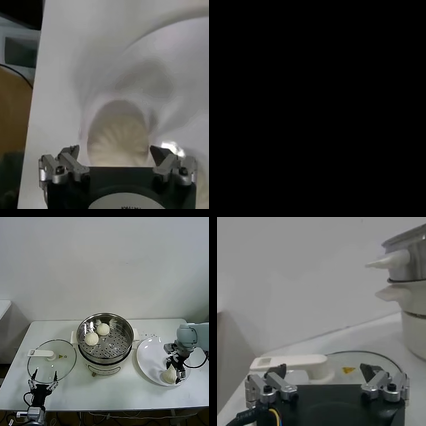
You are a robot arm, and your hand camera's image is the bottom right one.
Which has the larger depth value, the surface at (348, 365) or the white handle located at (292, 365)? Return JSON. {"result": "surface at (348, 365)"}
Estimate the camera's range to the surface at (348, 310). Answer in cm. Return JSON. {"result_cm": 65.8}
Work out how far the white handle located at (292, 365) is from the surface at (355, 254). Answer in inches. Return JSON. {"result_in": 17.4}
